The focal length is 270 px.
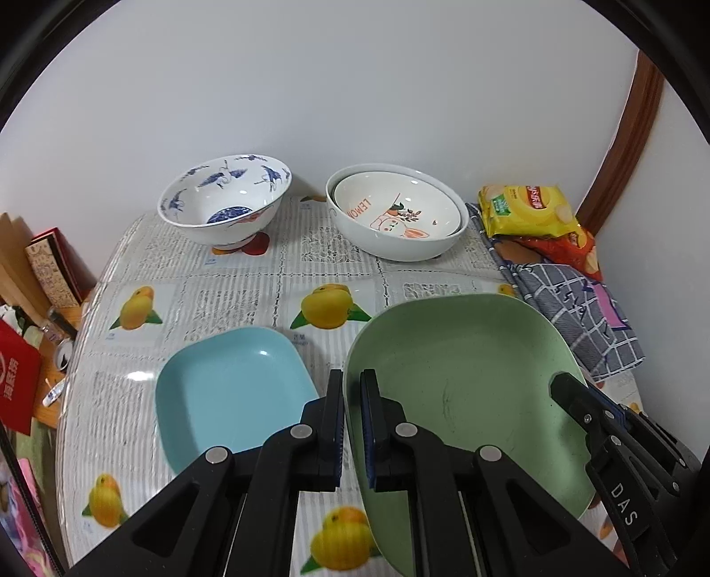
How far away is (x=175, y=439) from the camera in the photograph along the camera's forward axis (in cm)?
18.2

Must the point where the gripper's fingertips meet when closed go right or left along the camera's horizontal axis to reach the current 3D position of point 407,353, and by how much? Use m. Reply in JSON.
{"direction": "right", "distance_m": 0.031}

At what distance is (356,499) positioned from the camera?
0.633 ft

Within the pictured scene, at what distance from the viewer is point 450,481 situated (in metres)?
0.06

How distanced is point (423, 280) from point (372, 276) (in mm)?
66

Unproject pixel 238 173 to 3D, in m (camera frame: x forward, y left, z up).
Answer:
(0.357, 0.171, 0.208)

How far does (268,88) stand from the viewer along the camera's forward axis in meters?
0.28

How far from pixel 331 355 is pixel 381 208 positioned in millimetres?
253

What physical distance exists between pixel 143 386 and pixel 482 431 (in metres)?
0.31

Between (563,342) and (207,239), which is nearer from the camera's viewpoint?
(563,342)

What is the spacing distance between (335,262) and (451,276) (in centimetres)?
15.6

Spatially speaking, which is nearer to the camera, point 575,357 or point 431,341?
point 431,341

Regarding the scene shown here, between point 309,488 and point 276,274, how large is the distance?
283 mm

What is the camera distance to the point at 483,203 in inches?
16.14

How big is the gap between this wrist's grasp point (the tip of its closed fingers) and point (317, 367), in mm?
136

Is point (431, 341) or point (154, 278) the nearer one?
point (431, 341)

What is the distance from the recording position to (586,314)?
31.2 cm

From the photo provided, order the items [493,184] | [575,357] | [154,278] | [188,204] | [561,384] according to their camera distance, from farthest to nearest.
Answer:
[493,184] > [188,204] > [154,278] > [575,357] > [561,384]

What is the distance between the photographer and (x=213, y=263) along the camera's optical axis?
32.3 cm

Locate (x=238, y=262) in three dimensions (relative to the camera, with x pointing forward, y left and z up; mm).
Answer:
(329, 144, 60)

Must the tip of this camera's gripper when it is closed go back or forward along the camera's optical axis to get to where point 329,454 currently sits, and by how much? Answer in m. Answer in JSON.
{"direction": "back", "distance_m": 0.059}

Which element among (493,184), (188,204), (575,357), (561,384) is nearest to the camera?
(561,384)

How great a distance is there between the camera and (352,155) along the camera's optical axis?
1.269 feet

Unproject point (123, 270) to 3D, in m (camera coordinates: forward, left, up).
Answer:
(0.299, 0.337, 0.058)

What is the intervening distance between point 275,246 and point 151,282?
181 millimetres

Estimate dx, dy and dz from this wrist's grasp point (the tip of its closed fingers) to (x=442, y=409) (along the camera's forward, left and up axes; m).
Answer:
(0.004, -0.050, -0.019)

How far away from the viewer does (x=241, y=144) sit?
0.34 meters
